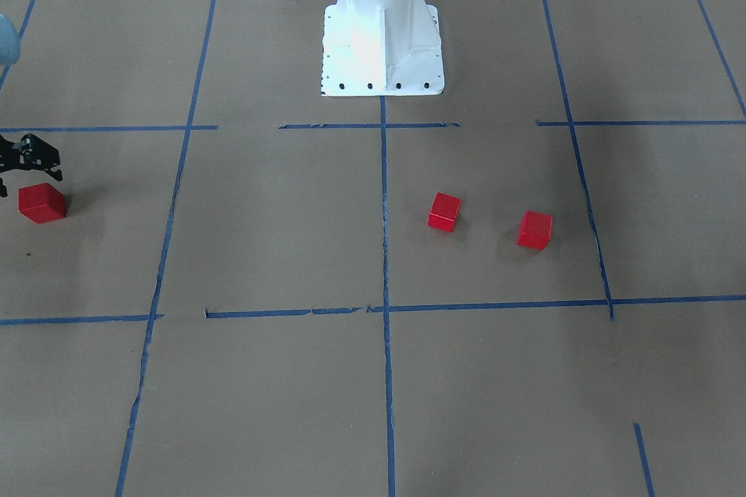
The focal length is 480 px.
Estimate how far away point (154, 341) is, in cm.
79.9
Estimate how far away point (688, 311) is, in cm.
85.5
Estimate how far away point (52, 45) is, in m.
1.04
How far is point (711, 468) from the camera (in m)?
0.75
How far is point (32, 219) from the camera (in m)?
0.85
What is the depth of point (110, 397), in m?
0.76
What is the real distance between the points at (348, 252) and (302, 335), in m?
0.17
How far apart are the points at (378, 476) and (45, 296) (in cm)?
64.5
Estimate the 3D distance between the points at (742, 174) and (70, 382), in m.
1.30
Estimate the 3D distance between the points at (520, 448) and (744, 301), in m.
0.50
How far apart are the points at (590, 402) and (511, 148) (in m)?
0.51
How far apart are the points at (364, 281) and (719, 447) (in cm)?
64.1
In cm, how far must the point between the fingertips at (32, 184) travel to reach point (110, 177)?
12.7
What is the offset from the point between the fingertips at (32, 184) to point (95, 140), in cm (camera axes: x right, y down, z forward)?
1.5, -10.8, 13.8
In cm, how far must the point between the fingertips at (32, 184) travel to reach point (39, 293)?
18.8
